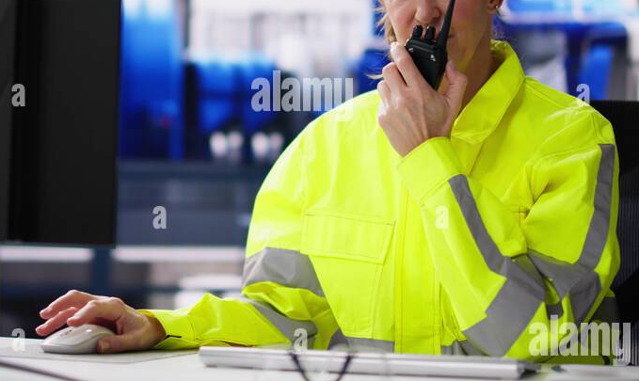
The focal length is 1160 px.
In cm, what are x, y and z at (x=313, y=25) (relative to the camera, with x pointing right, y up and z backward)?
(-2, 59, -415)

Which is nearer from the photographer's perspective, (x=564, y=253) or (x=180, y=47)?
(x=564, y=253)

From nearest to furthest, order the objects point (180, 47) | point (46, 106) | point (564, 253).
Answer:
1. point (46, 106)
2. point (564, 253)
3. point (180, 47)

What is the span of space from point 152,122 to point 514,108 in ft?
8.28

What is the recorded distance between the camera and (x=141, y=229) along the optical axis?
4.31 meters

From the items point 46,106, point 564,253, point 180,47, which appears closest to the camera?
point 46,106

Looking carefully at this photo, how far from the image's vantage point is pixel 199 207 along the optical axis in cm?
432

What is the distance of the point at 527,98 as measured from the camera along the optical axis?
201 centimetres

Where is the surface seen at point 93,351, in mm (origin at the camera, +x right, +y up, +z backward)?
(-331, -235, -1701)

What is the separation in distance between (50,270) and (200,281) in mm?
584

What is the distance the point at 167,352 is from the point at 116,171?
1.23 feet

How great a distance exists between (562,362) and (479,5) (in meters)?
0.62

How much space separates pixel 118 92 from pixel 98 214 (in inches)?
6.3

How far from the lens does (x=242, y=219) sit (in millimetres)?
4321

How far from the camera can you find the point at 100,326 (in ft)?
5.72

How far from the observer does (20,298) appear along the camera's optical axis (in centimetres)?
441

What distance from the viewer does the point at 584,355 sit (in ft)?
6.17

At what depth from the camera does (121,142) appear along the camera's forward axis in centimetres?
437

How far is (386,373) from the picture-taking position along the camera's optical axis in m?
1.39

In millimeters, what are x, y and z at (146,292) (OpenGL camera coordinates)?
(-647, -379, -4336)

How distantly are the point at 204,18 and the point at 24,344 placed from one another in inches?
98.9

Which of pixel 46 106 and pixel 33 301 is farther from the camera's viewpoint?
pixel 33 301
